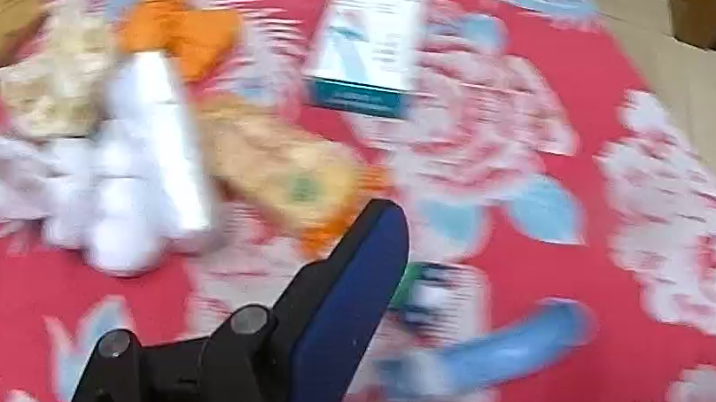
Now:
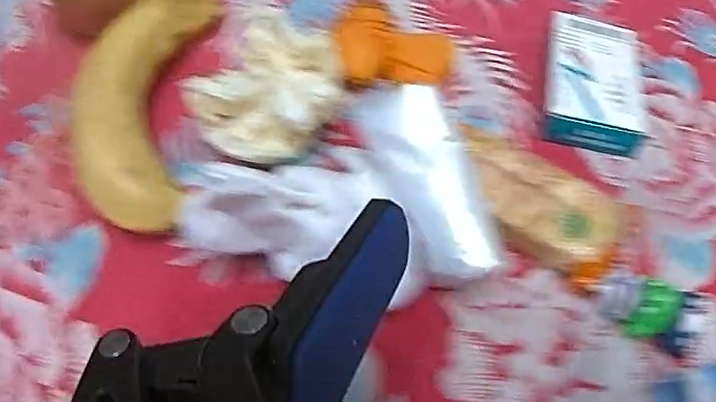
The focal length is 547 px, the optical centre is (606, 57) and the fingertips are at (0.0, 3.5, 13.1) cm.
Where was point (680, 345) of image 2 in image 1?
[416, 322]
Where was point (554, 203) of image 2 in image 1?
[286, 166]
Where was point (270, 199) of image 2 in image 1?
[17, 163]
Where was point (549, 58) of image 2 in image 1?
[322, 22]
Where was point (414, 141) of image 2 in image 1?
[141, 106]
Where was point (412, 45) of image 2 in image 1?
[197, 21]
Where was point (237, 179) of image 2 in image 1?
[0, 148]
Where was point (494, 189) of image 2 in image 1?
[234, 154]
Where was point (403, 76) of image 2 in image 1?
[180, 52]
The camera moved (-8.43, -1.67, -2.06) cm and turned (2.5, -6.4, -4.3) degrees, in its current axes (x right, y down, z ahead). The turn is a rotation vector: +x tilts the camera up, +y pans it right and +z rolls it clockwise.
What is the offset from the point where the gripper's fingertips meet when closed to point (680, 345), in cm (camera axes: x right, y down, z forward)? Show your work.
In image 1: (416, 322)
Lens distortion: too large to triangulate
Depth ~ 19.3 cm
Right of the camera ~ 2.9 cm
Down from the camera ~ 11.4 cm
Offset = (right, down, depth) - fingertips = (2.9, 11.4, 19.3) - (0.0, 3.5, 13.1) = (2.9, 7.9, 6.2) cm
Between the fingers? no
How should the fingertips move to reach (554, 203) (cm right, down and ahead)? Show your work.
In image 1: (286, 166)
Lens distortion: too large to triangulate
Depth ~ 21.2 cm
Right of the camera ~ -2.1 cm
Down from the camera ~ 5.8 cm
Offset = (right, down, depth) - fingertips = (-2.1, 5.8, 21.2) - (0.0, 3.5, 13.1) = (-2.1, 2.3, 8.1) cm
Between the fingers? no
